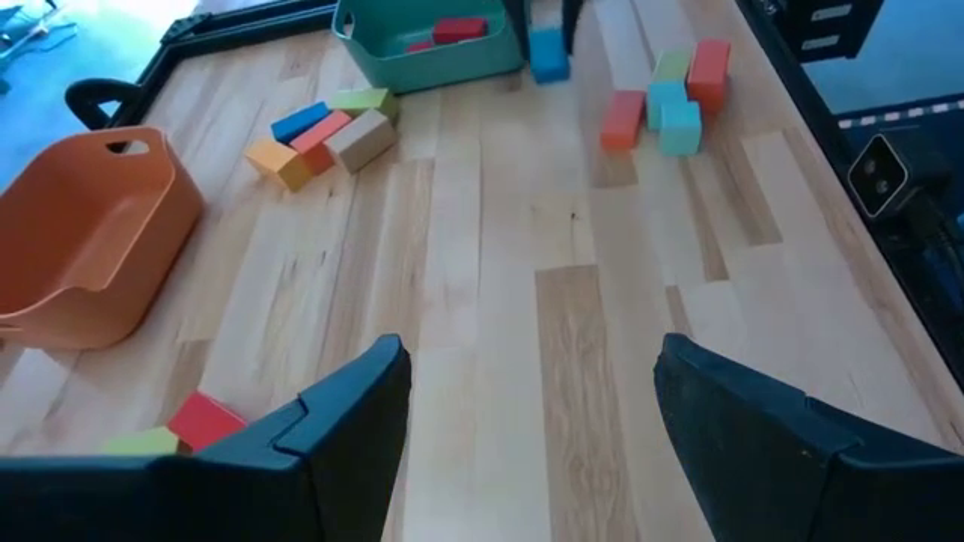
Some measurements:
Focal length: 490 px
**Question:** Would you say the red block seen at (711, 59) is less than 20 cm from the gripper's fingertips?
Options: No | Yes
**Answer:** No

**Question:** Would you say the blue block seen at (547, 51) is less than 80 cm from the gripper's fingertips?
Options: Yes | No
**Answer:** Yes

**Question:** Would you say the cube seen at (681, 130) is less than 20 cm from the gripper's fingertips?
Options: Yes | No
**Answer:** No

